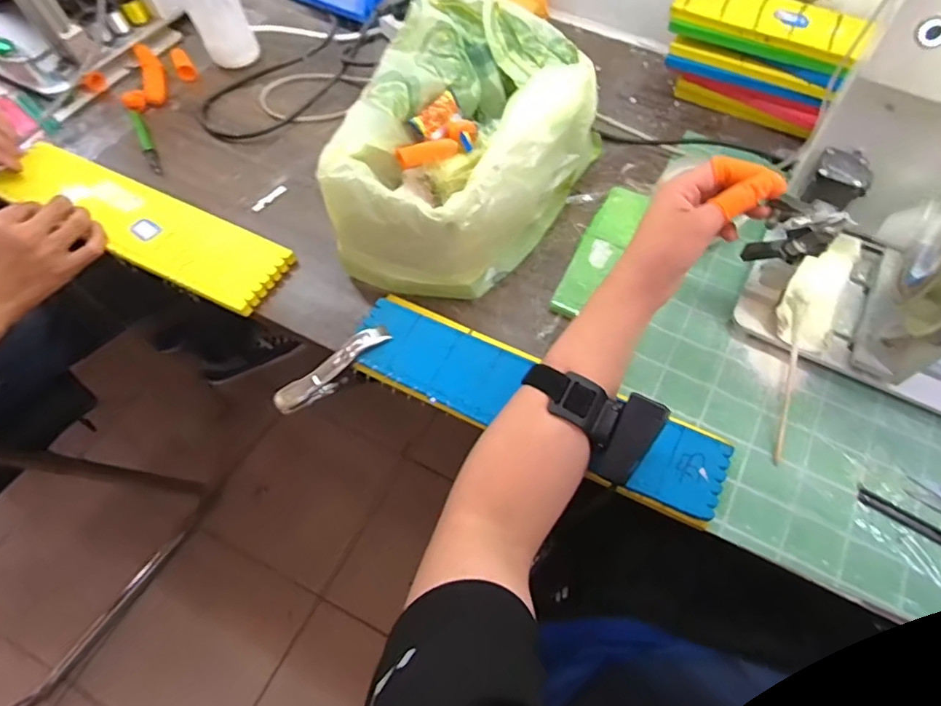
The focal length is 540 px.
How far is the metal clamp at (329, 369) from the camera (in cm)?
50.4
